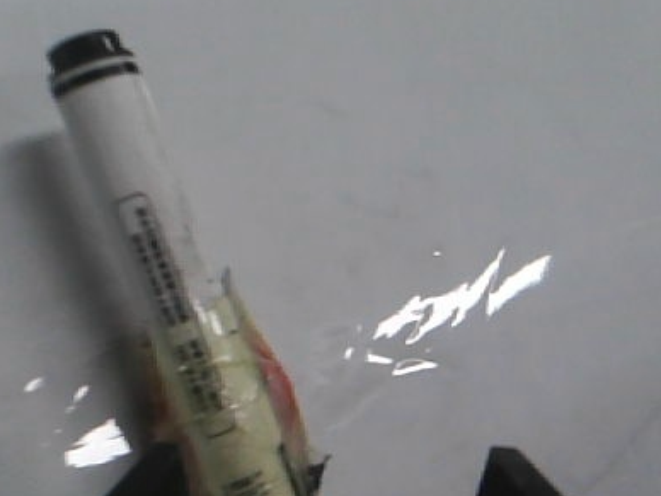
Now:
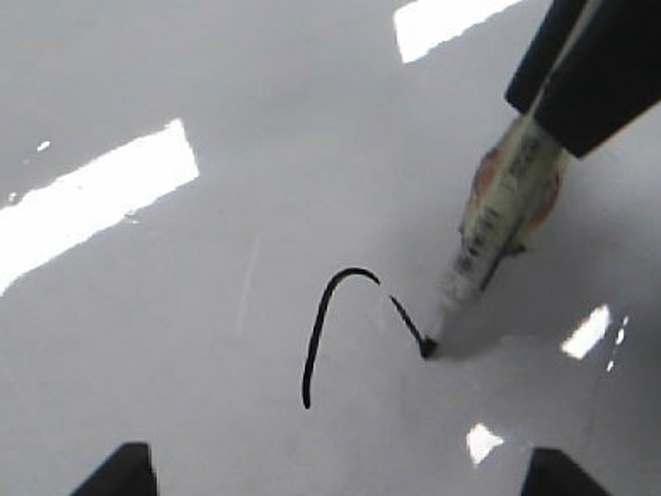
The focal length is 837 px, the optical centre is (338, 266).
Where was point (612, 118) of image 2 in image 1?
moved
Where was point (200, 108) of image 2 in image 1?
out of view
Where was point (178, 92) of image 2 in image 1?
out of view
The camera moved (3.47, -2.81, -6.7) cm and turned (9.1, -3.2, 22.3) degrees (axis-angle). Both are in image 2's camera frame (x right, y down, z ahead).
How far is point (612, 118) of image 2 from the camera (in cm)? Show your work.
Same point in image 1: it moved, so can't triangulate
Depth ≈ 24.4 cm
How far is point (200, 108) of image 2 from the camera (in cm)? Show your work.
Same point in image 1: out of view, so can't triangulate
Depth ≈ 29.5 cm
